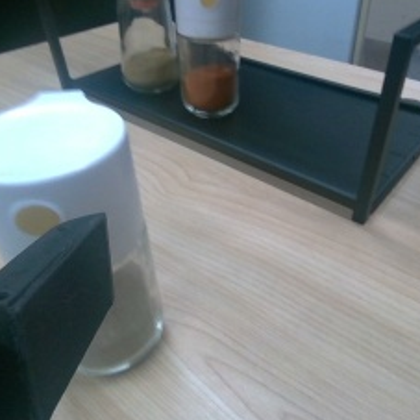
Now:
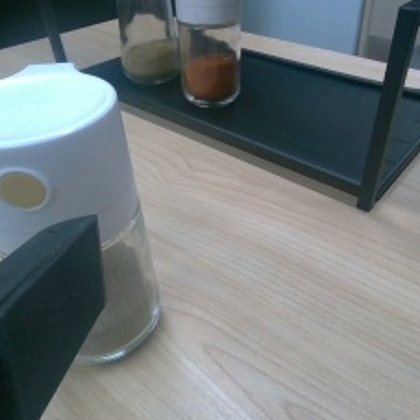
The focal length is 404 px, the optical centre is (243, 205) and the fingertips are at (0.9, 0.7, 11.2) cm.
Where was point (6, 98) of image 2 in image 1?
[22, 131]
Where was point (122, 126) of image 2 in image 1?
[129, 154]
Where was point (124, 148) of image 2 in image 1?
[132, 175]
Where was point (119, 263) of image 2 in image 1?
[126, 280]
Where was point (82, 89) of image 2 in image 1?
[94, 123]
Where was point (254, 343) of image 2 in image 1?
[253, 355]
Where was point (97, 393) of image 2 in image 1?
[103, 404]
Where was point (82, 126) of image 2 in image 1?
[95, 161]
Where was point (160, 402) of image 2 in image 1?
[163, 413]
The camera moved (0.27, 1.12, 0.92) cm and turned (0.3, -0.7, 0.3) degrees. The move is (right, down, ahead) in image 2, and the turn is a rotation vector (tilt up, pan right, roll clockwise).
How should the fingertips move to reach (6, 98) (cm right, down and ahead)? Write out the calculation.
In image 1: (22, 131)
Lens distortion: small
With the camera's turn undone = (22, 131) rotated by (-0.3, 0.7, -0.3) degrees = (28, 135)
Shift in y = 135 − 98 = 37 px
Pixels from centre = 135 − 205 = -70 px
Depth = (focal length × move down − pixels from centre × move ahead) ÷ shift = (404 × 1.12 − (-70) × 0.92) ÷ 37 = (452.48 − (-64.4)) ÷ 37 = 516.88 ÷ 37 = 14.0 cm
Right of the camera = (x − centre x) × depth ÷ focal length = (6 − 243) × 14.0 ÷ 404 = -8.2 cm
Down from the camera = (y − centre y) × depth ÷ focal length = (98 − 205) × 14.0 ÷ 404 = -3.7 cm
From the fingertips = (right, down, depth) − fingertips = (-8.2, -3.7, 14.0) − (0.9, 0.7, 11.2) = (-9.1, -4.4, 2.8) cm
Between the fingers? no
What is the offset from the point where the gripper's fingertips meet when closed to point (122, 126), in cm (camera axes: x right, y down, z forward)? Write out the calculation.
In image 1: (129, 154)
Lens distortion: small
With the camera's turn undone = (129, 154) rotated by (-0.3, 0.7, -0.3) degrees = (134, 157)
Shift in y = 157 − 126 = 31 px
Pixels from centre = 157 − 205 = -48 px
Depth = (focal length × move down − pixels from centre × move ahead) ÷ shift = (404 × 1.12 − (-48) × 0.92) ÷ 31 = (452.48 − (-44.16)) ÷ 31 = 496.64 ÷ 31 = 16.0 cm
Right of the camera = (x − centre x) × depth ÷ focal length = (122 − 243) × 16.0 ÷ 404 = -4.8 cm
Down from the camera = (y − centre y) × depth ÷ focal length = (126 − 205) × 16.0 ÷ 404 = -3.1 cm
From the fingertips = (right, down, depth) − fingertips = (-4.8, -3.1, 16.0) − (0.9, 0.7, 11.2) = (-5.7, -3.8, 4.8) cm
Between the fingers? no
